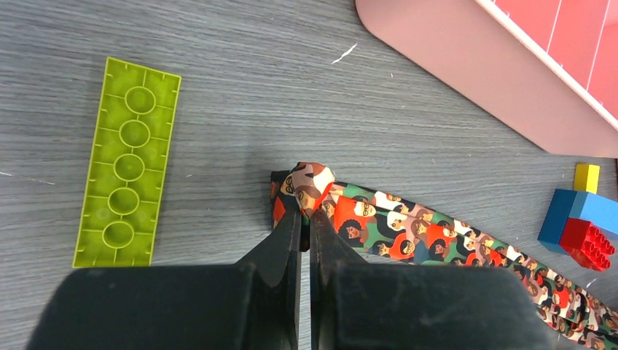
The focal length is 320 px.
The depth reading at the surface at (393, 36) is 8.1 inches.
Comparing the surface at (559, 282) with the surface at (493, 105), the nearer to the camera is the surface at (493, 105).
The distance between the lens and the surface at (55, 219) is 5.7 inches.
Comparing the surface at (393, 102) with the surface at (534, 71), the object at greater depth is the surface at (393, 102).
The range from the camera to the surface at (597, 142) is 10.1 inches.
